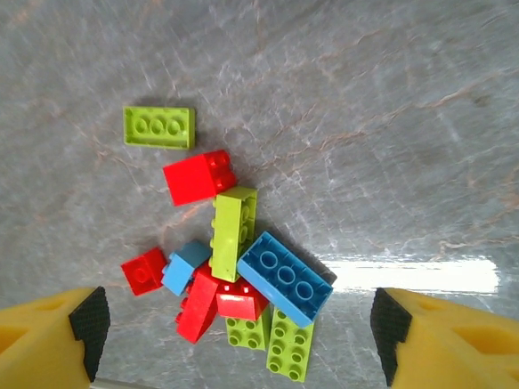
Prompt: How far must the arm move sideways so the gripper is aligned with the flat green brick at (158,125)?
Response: 0.065 m to the left.

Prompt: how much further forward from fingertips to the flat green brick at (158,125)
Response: 0.204 m.

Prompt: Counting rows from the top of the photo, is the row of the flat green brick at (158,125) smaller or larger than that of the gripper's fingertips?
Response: Smaller.

